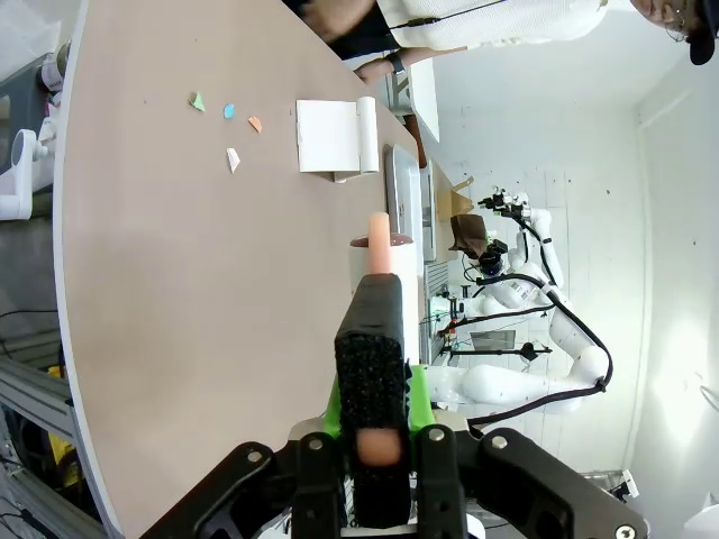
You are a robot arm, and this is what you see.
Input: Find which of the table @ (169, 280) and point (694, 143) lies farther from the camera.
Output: Point (694, 143)
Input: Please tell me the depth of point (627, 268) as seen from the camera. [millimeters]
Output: 3518 millimeters
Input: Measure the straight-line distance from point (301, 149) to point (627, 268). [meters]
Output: 4.038 meters
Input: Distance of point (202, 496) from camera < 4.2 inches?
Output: Yes
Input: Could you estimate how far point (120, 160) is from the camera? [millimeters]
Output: 254 millimeters
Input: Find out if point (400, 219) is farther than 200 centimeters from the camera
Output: No
